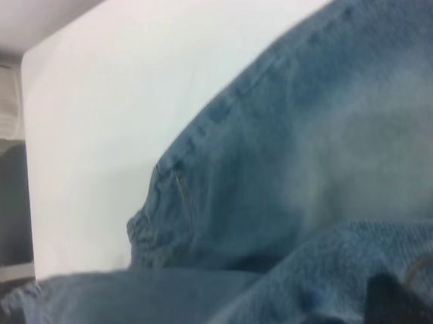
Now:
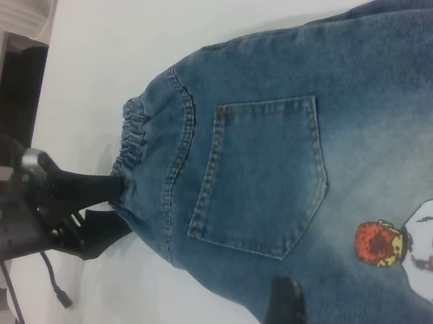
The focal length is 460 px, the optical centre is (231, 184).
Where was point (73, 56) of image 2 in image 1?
[49, 146]
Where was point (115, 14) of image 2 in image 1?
[76, 99]
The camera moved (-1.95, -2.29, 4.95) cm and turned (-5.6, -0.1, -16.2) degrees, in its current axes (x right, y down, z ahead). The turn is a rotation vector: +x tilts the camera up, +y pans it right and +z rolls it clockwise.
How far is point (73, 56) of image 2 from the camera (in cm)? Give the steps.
Same point in image 1: (49, 146)
Lens distortion: small
Without the rotation = (49, 146) rotated by (5.6, 0.1, 16.2) degrees = (71, 50)
Disparity in y = 50 - 56 = -6 px, too small to triangulate
Estimated depth ~ 64.9 cm
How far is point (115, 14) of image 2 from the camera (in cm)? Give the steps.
Same point in image 1: (76, 99)
Lens distortion: small
Without the rotation = (76, 99) rotated by (5.6, 0.1, 16.2) degrees = (110, 11)
Disparity in x = 110 - 115 = -5 px, too small to triangulate
Estimated depth ~ 57.1 cm
